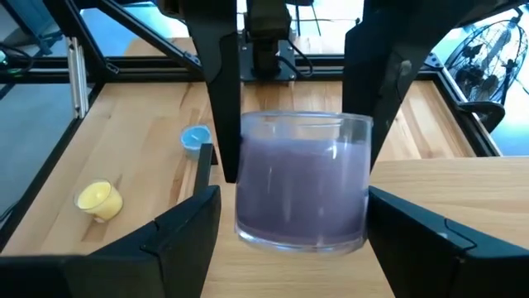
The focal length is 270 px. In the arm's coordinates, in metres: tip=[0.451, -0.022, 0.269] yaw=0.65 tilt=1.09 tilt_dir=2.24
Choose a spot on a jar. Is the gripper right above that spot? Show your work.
Jar: pixel (302, 179)
Where the gripper would land: (295, 195)
Gap right in the picture ≈ 0.000 m
Gap up in the picture ≈ -0.014 m, after correcting for the viewing angle (in raw pixels, the point is above the landing spot)
Picture right, in the arm's axes = (cos(yaw), sin(yaw)) = (cos(0.65), sin(0.65)) = (0.796, 0.605)
Picture up, in the arm's axes = (-sin(yaw), cos(yaw)) = (-0.605, 0.796)
Move = gap right * picture right + gap up * picture up = 0.000 * (0.796, 0.605) + (-0.014) * (-0.605, 0.796) = (0.008, -0.011) m
New position = tip + move = (0.451, -0.022) + (0.008, -0.011) = (0.459, -0.033) m
Length of the move = sqrt(0.008^2 + (-0.011)^2) = 0.014 m
Lined up (within 0.02 m)? 0.014 < 0.02, so yes
